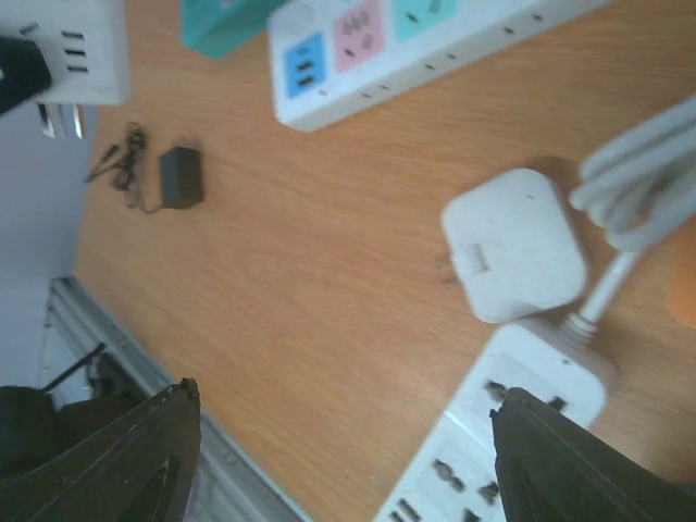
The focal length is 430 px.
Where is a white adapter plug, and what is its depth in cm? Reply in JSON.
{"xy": [518, 255], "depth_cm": 19.3}
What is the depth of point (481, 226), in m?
0.20
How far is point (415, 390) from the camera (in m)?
0.24
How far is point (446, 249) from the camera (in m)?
0.23
